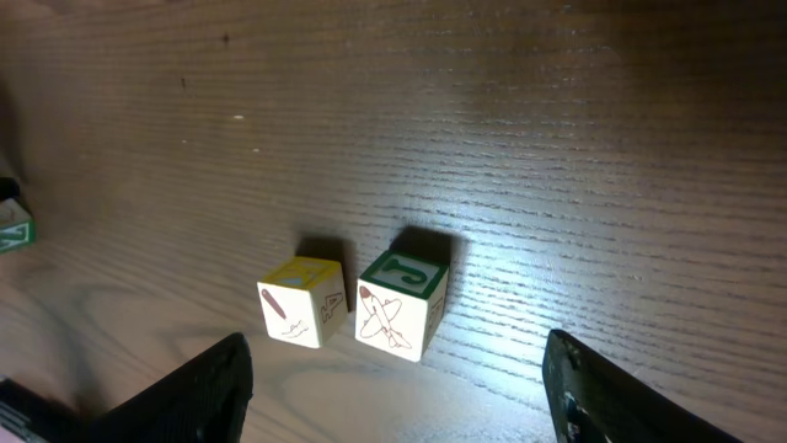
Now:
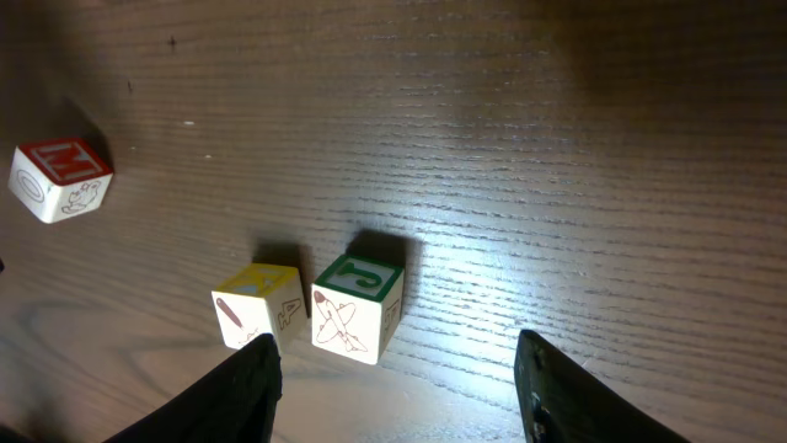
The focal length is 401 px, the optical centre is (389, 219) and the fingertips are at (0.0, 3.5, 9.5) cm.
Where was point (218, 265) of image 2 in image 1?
[261, 257]
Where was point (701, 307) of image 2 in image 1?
[771, 318]
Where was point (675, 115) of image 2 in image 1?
[752, 112]
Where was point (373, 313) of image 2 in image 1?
[418, 310]
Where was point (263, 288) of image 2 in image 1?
[307, 281]
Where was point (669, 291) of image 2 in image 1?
[735, 300]
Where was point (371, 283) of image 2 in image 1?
[417, 280]
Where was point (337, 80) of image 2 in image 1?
[388, 76]
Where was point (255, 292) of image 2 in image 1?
[299, 284]
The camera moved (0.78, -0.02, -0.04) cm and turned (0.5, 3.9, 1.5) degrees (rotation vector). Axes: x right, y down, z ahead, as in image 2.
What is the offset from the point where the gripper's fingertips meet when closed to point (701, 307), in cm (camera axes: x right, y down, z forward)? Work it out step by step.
In image 1: (771, 318)
Lens distortion: small
Without the rotation = (771, 318) rotated by (-0.5, -3.9, -1.5) degrees = (725, 307)
Parallax in x = 725 - 701 = 24 px
Pixels from centre = 725 - 389 = 336 px
Depth = (focal length · move right - pixels from centre · move ahead) / parallax = (401 · 0.78 - 336 · (-0.04)) / 24 = (312.78 - (-13.44)) / 24 = 326.22 / 24 = 13.6 cm
Right of the camera = (x - centre x) · depth / focal length = (701 - 389) · 13.6 / 401 = 10.6 cm
Down from the camera = (y - centre y) · depth / focal length = (307 - 219) · 13.6 / 401 = 3.0 cm
From the fingertips = (right, down, depth) - fingertips = (10.6, 3.0, 13.6) - (0.0, 3.5, 9.5) = (10.6, -0.5, 4.1) cm
Between the fingers? no
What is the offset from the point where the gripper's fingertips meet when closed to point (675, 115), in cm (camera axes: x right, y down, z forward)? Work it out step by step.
In image 1: (752, 112)
Lens distortion: small
Without the rotation = (752, 112) rotated by (-0.5, -3.9, -1.5) degrees = (702, 113)
Parallax in x = 702 - 675 = 27 px
Pixels from centre = 702 - 389 = 313 px
Depth = (focal length · move right - pixels from centre · move ahead) / parallax = (401 · 0.78 - 313 · (-0.04)) / 27 = (312.78 - (-12.52)) / 27 = 325.3 / 27 = 12.0 cm
Right of the camera ≈ 8.7 cm
Down from the camera ≈ -3.2 cm
From the fingertips = (right, down, depth) - fingertips = (8.7, -3.2, 12.0) - (0.0, 3.5, 9.5) = (8.7, -6.7, 2.5) cm
Between the fingers? no
